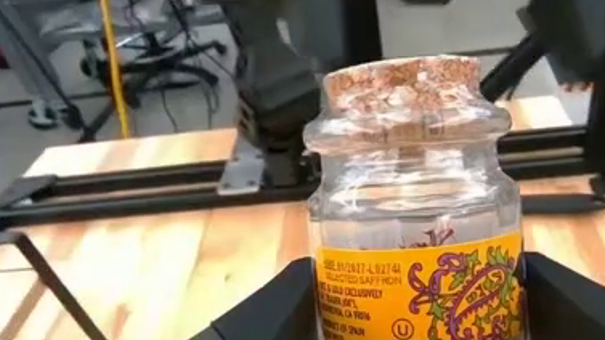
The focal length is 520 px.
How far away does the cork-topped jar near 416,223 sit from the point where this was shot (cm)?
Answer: 8.0
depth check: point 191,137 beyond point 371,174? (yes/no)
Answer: yes
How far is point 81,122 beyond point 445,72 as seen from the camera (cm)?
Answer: 263.7
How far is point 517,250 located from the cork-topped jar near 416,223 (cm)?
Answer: 2.1
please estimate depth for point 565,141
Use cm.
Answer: 58.7
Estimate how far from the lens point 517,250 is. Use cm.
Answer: 8.6
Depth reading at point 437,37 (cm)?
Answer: 281.1
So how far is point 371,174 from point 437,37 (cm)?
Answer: 291.4
